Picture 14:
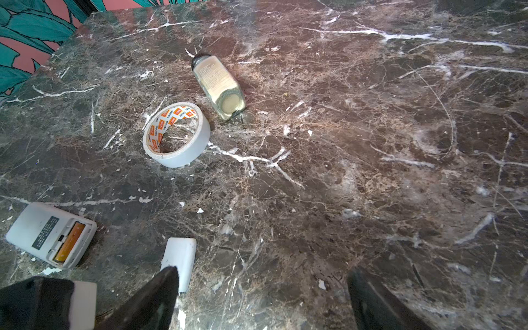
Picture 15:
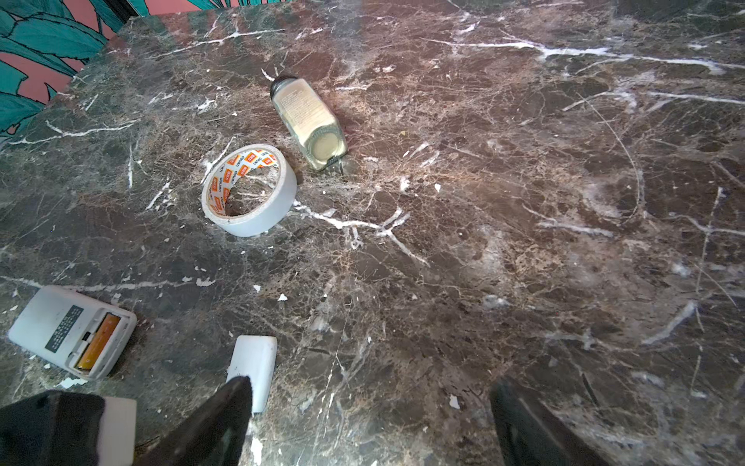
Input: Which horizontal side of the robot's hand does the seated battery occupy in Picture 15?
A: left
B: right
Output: A
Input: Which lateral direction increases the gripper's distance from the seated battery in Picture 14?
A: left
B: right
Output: B
